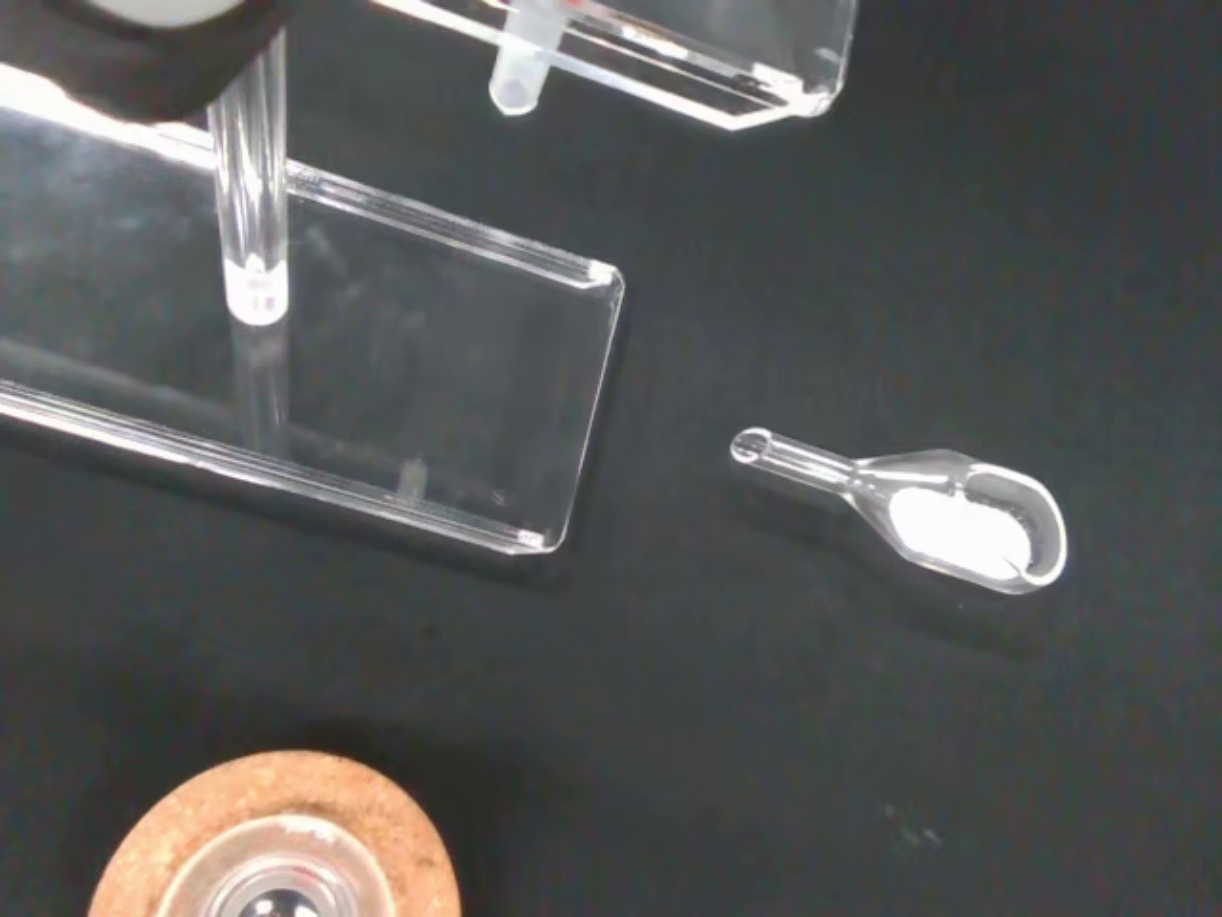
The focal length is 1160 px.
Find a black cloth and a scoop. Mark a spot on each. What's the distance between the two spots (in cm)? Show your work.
Black cloth: at (736, 715), depth ≈ 32.2 cm
Scoop: at (982, 524), depth ≈ 35.4 cm
Difference in the image plane ≈ 9.3 cm
Depth difference = 35.4 - 32.2 = 3.2 cm
Straight-line distance = √(difference in the image plane² + depth difference²) = √(9.3² + 3.2²) = 9.8 cm
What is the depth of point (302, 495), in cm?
31.3
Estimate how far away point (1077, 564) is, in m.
0.370
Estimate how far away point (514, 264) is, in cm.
35.4
